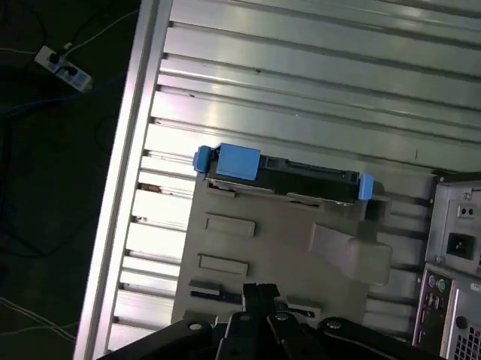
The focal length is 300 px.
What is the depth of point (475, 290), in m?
0.273
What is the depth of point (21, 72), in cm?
119.3
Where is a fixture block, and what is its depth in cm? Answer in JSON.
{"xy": [285, 240], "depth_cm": 34.3}
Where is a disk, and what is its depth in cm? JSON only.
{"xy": [285, 180], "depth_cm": 19.9}
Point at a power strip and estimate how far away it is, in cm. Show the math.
Pixel: (64, 67)
Edges: (39, 51), (91, 86)
Apparent size = √((91 − 39)² + (86 − 51)²) = 63 px
True size ≈ 23.7 cm
Depth = focal length × true size / apparent size = 300 × 23.7 / 63 = 112.9 cm
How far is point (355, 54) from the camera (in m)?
0.361
